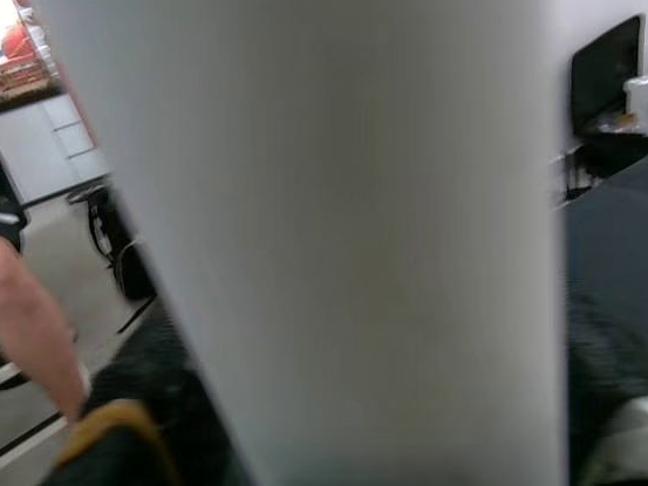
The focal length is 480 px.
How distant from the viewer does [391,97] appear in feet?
0.15

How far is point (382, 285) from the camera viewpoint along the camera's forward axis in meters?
0.05

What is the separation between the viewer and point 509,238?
54 millimetres

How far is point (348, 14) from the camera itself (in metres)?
0.04

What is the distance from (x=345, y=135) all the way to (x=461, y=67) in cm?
1.3

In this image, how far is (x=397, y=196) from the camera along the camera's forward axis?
4.8cm

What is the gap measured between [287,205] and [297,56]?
0.048 ft

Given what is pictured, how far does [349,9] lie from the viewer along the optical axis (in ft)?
0.14

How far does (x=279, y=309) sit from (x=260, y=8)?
3.2 cm

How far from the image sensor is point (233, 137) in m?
0.05

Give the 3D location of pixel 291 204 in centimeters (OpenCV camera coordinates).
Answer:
(-0.3, -0.4, 4.9)

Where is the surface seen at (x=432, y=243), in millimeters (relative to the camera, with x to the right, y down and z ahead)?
(12, 0, 51)

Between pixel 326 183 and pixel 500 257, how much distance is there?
0.072 feet

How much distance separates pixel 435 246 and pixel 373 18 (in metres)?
0.02

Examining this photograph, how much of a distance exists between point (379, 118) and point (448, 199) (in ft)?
0.04

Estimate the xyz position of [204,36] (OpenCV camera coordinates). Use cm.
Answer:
(-1.1, -1.9, 4.2)

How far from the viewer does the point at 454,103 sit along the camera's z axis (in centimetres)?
4.6

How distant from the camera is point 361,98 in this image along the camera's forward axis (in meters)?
0.04
